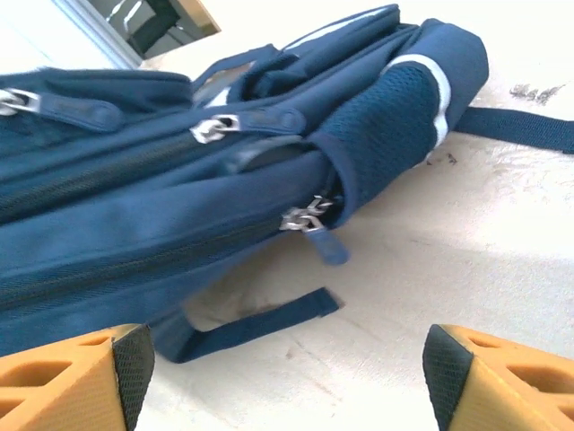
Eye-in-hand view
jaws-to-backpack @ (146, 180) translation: left: 0.072 m, up: 0.012 m and forward: 0.095 m
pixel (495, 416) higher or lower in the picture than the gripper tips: lower
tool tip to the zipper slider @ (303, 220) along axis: 0.101 m
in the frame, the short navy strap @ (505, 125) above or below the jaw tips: above
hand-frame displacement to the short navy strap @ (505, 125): right: 0.154 m, up: 0.021 m and forward: 0.183 m
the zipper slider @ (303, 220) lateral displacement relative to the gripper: right: 0.007 m
